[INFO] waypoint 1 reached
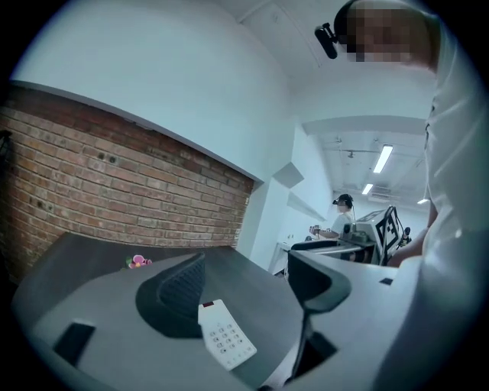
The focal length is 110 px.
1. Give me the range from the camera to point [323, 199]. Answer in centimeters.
about 298.8 centimetres
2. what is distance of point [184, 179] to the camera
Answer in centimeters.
about 68.1 centimetres
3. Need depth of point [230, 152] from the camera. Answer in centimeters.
about 73.6 centimetres
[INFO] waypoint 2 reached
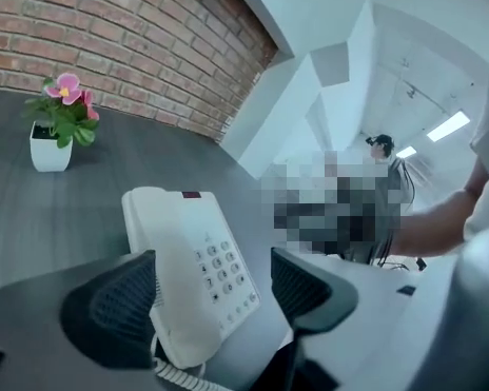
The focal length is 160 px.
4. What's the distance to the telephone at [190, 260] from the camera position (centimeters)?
about 17.2 centimetres
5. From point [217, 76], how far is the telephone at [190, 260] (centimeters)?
about 78.6 centimetres
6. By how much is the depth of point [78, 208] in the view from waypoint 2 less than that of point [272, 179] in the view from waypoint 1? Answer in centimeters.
85.0 centimetres
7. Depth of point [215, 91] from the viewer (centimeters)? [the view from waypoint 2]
about 68.0 centimetres
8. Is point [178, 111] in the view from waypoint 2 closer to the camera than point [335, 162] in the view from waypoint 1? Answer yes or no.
yes
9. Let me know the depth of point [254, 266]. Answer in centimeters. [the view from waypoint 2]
about 32.6 centimetres
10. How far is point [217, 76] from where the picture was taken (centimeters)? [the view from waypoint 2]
about 62.2 centimetres
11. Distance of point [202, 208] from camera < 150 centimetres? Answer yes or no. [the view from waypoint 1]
yes
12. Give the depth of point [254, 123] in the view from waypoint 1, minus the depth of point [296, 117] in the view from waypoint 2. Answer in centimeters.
-17.9 centimetres
